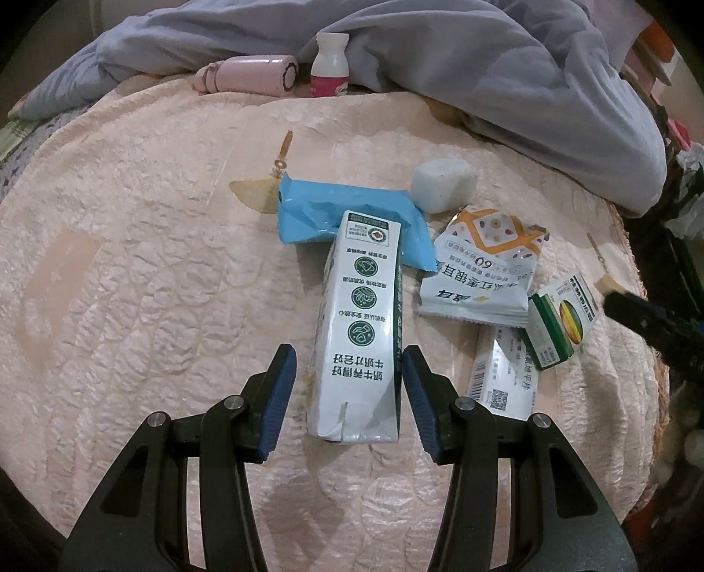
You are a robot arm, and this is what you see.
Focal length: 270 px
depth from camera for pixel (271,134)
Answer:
~0.235 m.
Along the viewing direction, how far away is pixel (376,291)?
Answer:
~0.126 m.
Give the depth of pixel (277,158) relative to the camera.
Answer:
~0.230 m.
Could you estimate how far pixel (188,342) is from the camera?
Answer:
~0.144 m.
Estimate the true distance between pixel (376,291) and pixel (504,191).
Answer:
~0.233 m.
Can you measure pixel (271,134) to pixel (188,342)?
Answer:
~0.210 m.
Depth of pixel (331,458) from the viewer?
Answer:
~0.126 m.
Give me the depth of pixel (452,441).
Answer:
~0.064 m.
